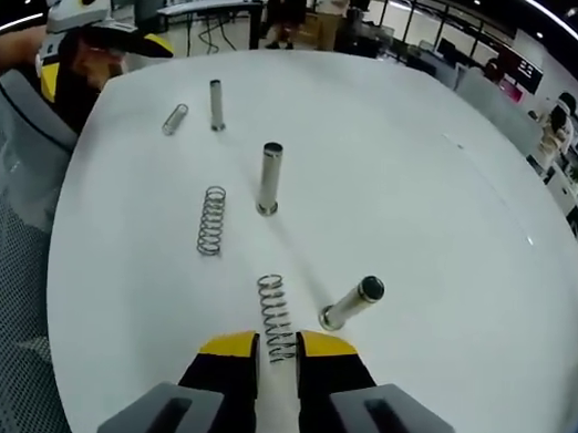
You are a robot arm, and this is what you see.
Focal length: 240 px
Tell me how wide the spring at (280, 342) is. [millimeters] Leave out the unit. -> 16
